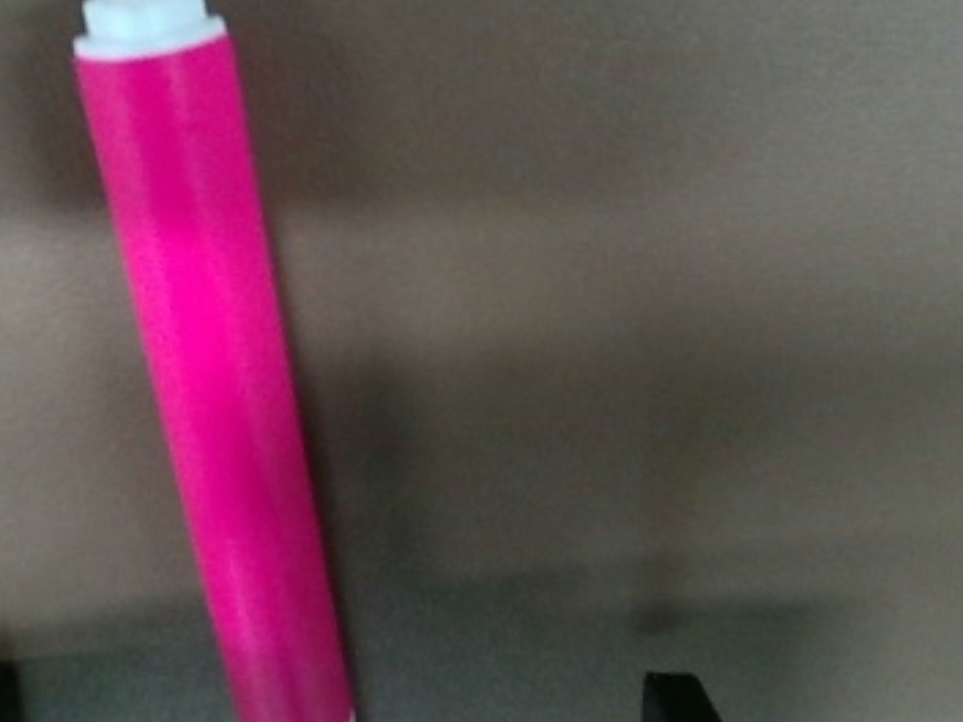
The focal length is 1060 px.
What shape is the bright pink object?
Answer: A long, straight cylinder
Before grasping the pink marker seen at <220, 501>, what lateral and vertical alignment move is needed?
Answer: 1.0 cm to the left, 4.2 cm up
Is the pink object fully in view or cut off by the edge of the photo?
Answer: Cut off by the edge
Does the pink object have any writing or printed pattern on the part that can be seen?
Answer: No, the part in view is plain pink with no writing or pattern.
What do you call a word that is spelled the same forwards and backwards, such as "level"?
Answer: It is called a palindrome.
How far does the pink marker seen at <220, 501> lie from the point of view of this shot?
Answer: ~12.3 cm
